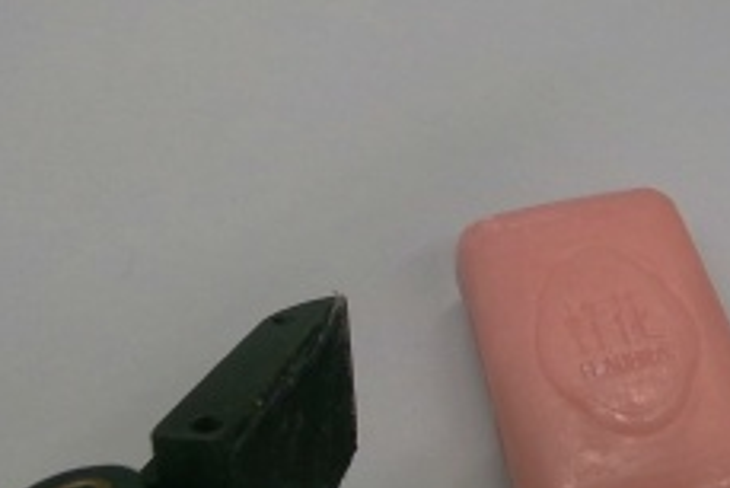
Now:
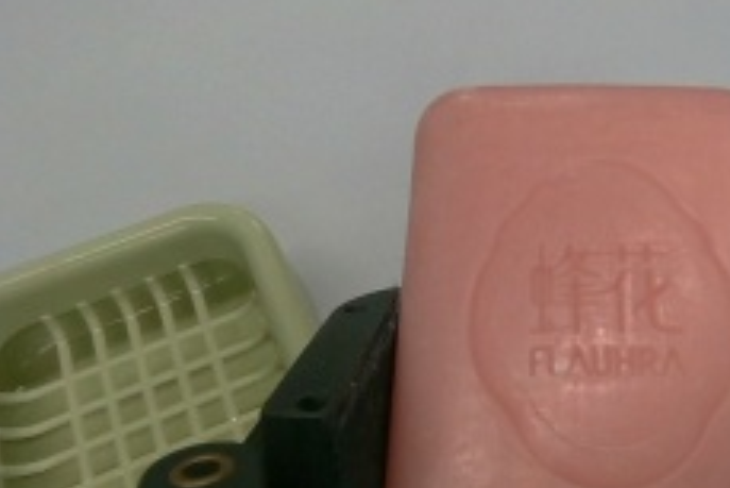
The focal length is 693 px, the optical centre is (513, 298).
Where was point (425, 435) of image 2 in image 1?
moved
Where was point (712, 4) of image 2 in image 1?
[480, 79]
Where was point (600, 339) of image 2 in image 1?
moved
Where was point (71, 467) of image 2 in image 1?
out of view
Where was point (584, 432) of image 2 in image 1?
moved
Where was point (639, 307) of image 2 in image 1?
moved
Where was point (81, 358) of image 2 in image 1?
out of view
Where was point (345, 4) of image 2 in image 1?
[19, 113]
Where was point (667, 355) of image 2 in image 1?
moved
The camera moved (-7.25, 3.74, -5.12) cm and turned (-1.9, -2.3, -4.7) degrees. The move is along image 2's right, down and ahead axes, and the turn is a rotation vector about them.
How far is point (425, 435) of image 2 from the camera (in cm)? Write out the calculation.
Same point in image 1: it moved, so can't triangulate
Depth by eye ≈ 7.9 cm
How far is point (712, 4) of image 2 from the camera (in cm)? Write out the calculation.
Same point in image 1: (480, 79)
Lens distortion: small
Corrected for the turn = (480, 79) rotated by (1.9, 2.3, 4.7) degrees = (527, 53)
Parallax in x = 527 - 712 = -185 px
Pixels from centre = 527 - 513 = 14 px
Depth = (focal length · move right - pixels from centre · move ahead) / parallax = (693 · (-7.25) - 14 · (-5.12)) / (-185) = (-5024.25 - (-71.68)) / (-185) = -4952.57 / (-185) = 26.8 cm
